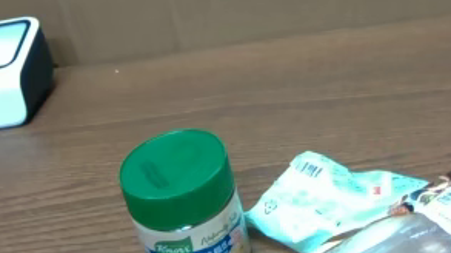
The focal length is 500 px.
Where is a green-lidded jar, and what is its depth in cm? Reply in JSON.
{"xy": [176, 172], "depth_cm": 28.5}
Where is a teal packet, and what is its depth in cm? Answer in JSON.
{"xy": [322, 199], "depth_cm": 32.9}
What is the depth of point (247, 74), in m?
0.558
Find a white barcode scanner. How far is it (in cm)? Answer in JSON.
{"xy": [0, 84], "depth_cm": 54.3}
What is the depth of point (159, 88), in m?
0.575
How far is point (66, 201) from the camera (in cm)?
42.1
